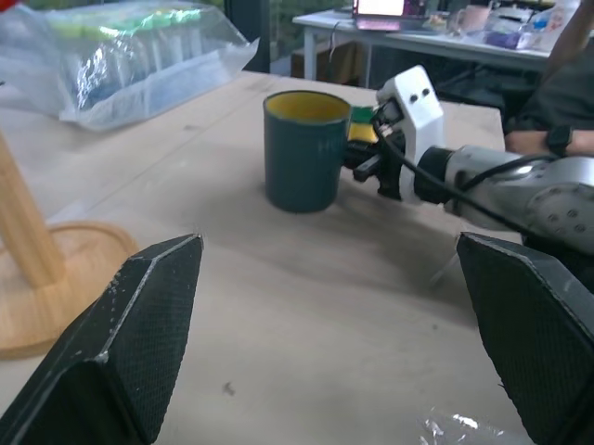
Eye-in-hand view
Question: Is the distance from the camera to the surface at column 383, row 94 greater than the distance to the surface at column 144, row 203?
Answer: no

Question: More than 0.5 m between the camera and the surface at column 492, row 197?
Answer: no

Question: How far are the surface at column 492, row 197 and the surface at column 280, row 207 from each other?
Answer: The straight-line distance between the surface at column 492, row 197 and the surface at column 280, row 207 is 0.181 m.

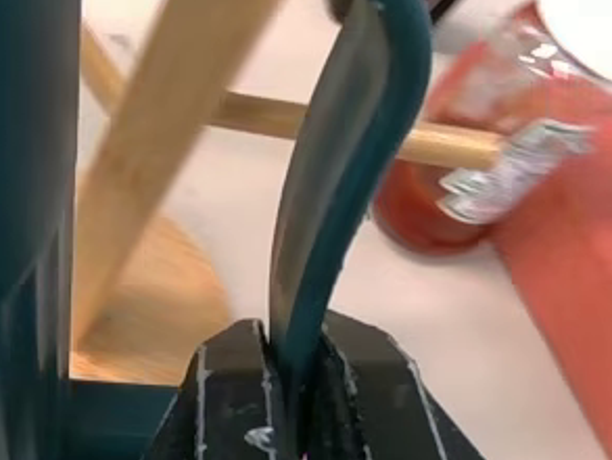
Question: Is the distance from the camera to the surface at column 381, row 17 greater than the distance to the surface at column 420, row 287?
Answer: no

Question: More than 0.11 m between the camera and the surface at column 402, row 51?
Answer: no

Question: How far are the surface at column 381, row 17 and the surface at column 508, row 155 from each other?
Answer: The straight-line distance between the surface at column 381, row 17 and the surface at column 508, row 155 is 0.258 m.

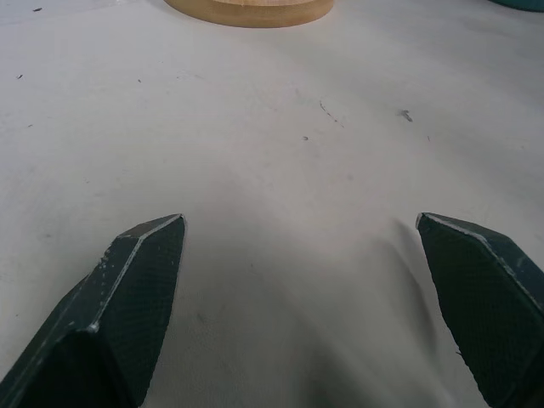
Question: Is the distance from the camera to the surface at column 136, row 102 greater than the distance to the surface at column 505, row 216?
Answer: yes

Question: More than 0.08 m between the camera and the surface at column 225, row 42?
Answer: yes

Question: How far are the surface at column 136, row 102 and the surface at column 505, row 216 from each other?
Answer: The straight-line distance between the surface at column 136, row 102 and the surface at column 505, row 216 is 0.154 m.

